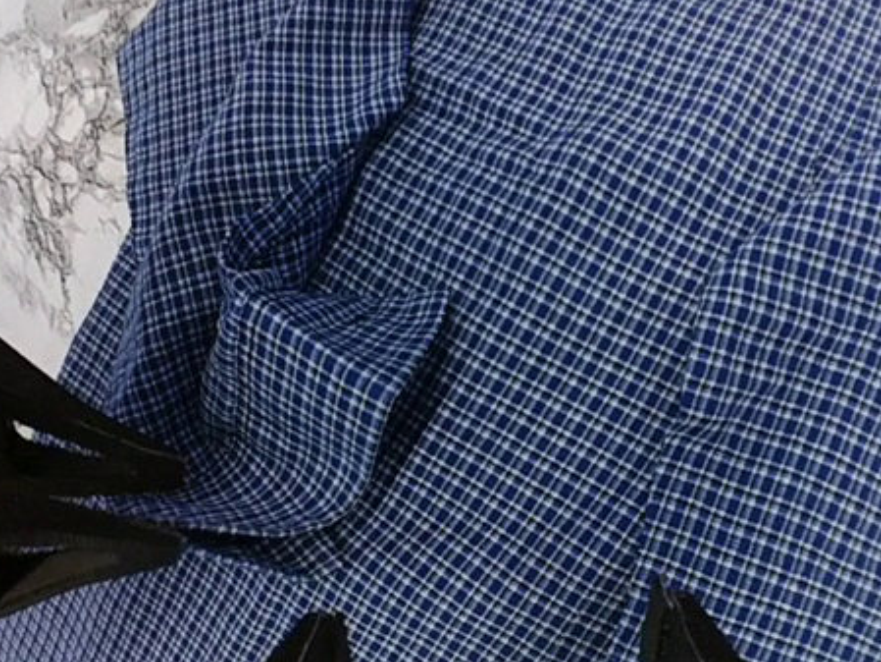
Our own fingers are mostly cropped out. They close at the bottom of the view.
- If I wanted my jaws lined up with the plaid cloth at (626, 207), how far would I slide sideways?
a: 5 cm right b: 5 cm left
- a
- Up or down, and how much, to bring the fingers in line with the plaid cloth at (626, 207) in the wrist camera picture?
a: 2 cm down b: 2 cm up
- b
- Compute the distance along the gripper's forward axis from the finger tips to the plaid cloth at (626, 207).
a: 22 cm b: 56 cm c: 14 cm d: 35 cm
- c
